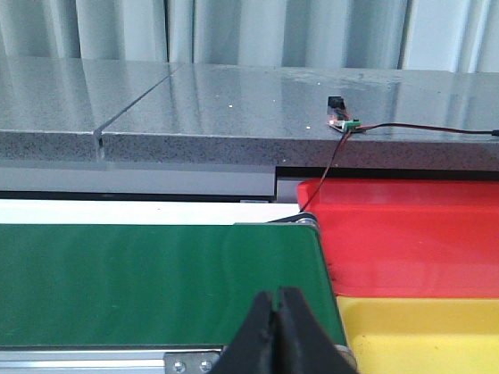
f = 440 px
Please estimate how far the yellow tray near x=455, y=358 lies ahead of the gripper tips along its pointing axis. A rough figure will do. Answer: 19 centimetres
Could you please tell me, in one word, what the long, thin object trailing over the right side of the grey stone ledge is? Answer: Cable
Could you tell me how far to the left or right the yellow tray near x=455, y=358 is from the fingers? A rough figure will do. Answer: 14 centimetres right
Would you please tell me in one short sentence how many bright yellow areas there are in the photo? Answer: There is one bright yellow area.
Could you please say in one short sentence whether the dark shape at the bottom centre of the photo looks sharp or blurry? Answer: The dark shape at the bottom centre looks blurry.
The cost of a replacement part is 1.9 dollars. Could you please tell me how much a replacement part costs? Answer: 1.9 dollars
